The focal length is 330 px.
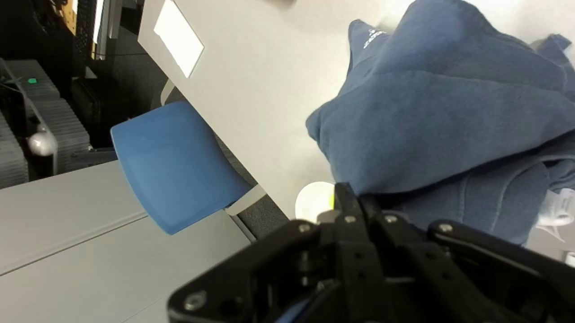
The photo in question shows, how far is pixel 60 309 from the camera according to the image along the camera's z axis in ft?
4.204

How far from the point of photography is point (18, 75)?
2.377 m

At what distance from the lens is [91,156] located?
7.534 ft

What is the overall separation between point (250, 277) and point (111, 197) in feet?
6.353

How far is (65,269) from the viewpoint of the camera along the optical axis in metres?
1.402

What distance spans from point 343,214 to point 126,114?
2.966 m

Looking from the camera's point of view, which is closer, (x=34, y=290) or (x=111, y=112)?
(x=34, y=290)

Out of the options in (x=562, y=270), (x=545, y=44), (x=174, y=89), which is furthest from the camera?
(x=174, y=89)

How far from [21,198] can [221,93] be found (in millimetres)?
1288

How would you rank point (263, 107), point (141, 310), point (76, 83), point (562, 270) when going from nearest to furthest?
point (562, 270) < point (263, 107) < point (141, 310) < point (76, 83)

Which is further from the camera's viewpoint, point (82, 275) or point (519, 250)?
point (82, 275)

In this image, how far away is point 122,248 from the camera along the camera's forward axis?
1.583 m

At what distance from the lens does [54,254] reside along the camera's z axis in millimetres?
1431

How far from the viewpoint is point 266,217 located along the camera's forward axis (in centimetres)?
201.5

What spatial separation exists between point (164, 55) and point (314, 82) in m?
0.611

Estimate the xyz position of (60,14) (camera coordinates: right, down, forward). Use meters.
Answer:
(-1.048, -0.684, 1.518)

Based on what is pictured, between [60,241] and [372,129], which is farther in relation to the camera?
[60,241]

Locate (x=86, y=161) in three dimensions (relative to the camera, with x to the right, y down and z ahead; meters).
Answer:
(-1.415, -0.005, 2.308)

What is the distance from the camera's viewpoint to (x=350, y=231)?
0.119m

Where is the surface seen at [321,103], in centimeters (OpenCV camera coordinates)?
(7.3, -13.2, 73.7)

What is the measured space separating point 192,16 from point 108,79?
7.612 ft

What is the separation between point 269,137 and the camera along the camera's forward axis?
873 millimetres

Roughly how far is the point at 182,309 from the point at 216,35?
3.007ft
